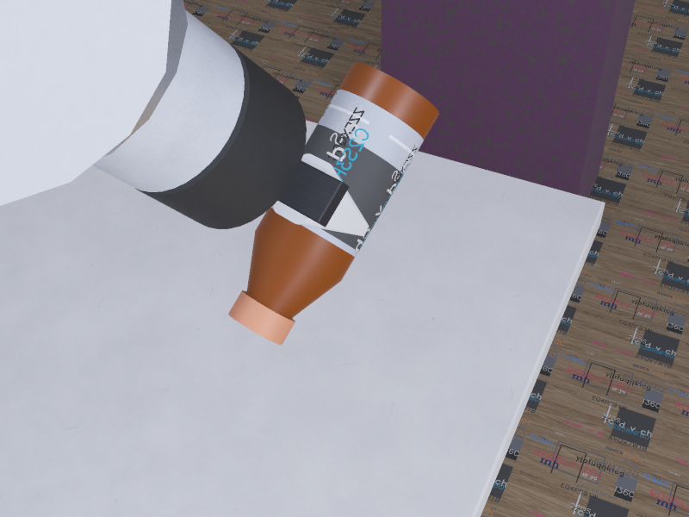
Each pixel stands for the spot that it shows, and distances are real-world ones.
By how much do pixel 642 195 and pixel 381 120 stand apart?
182.0cm

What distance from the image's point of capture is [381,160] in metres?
0.48

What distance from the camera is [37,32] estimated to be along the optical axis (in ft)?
0.97

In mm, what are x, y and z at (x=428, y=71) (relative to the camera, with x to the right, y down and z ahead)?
(158, -350, 1958)

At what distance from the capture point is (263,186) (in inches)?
16.58

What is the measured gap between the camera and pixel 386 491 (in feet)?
2.35

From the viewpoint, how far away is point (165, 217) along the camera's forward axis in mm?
912

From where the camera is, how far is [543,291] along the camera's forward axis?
845 mm

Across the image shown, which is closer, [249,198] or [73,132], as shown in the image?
[73,132]

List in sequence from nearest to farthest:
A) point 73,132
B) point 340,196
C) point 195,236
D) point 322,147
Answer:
point 73,132 < point 340,196 < point 322,147 < point 195,236

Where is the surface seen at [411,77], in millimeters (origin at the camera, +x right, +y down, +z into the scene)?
(127, -344, 1984)

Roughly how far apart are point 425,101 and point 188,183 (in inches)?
5.30

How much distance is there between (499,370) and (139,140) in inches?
18.63

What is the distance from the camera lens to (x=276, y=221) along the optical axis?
0.49 m

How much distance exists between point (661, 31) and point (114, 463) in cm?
223.9

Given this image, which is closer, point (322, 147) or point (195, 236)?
point (322, 147)

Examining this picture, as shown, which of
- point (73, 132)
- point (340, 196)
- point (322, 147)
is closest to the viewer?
point (73, 132)

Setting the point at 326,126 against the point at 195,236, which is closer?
the point at 326,126

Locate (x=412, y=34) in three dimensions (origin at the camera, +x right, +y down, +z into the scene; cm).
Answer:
(12.4, -41.3, 191.6)

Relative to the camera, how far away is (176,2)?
365 millimetres

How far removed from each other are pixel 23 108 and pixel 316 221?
0.454ft

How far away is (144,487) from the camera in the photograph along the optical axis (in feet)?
2.36

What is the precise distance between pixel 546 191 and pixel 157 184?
1.925ft
